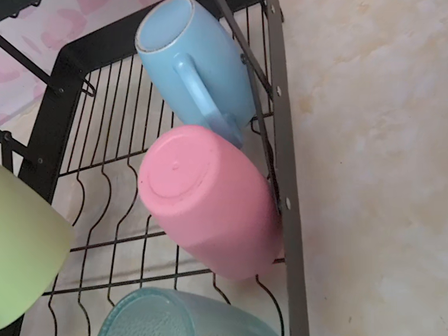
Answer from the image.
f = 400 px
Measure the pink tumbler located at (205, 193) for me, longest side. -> 11.8 cm
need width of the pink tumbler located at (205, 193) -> 6.7 cm
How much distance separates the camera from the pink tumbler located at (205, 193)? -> 22.6 cm
